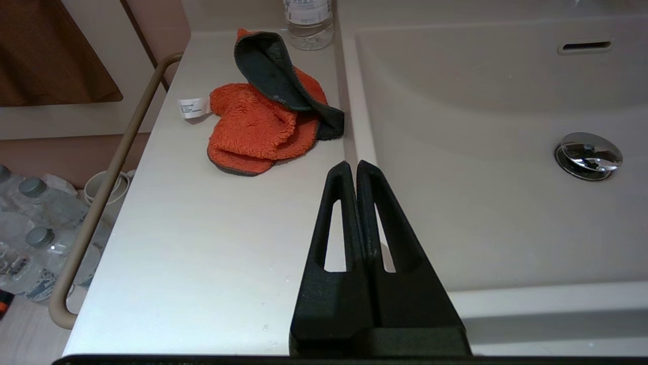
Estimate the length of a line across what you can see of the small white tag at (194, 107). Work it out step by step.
True span ~ 3.2 cm
Edges: (179, 109), (209, 106)
Span in pixels = sqrt((209 - 179)**2 + (109 - 106)**2) = 30 px
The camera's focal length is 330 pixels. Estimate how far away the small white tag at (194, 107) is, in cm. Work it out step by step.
Depth = focal length * true span / span in pixels = 330 * 3.2 / 30 = 35.2 cm
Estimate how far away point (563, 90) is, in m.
0.443
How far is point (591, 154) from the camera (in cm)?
40.6
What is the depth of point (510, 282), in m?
0.307
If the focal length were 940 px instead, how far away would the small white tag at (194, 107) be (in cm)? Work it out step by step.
Depth = focal length * true span / span in pixels = 940 * 3.2 / 30 = 100.3 cm
